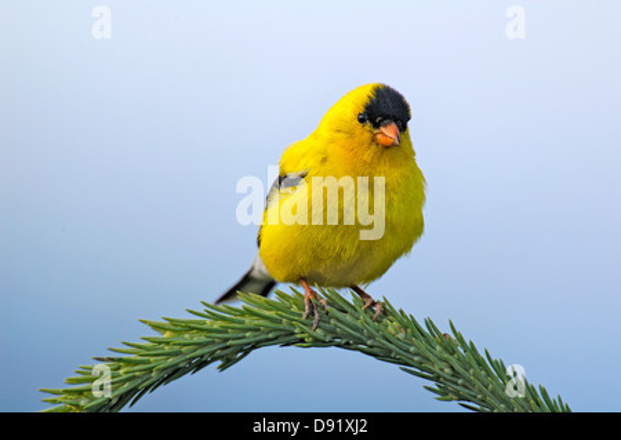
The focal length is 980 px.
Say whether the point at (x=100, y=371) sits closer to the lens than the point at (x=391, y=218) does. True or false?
True.
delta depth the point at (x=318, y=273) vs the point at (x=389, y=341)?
Relative to the camera, the point at (x=318, y=273) is deeper than the point at (x=389, y=341) by 5.0 centimetres.
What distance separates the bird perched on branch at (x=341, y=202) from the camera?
Looking through the camera, the bird perched on branch at (x=341, y=202) is about 35.1 centimetres away.
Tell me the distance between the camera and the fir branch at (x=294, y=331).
The depth of the fir branch at (x=294, y=331) is 31.8 centimetres.
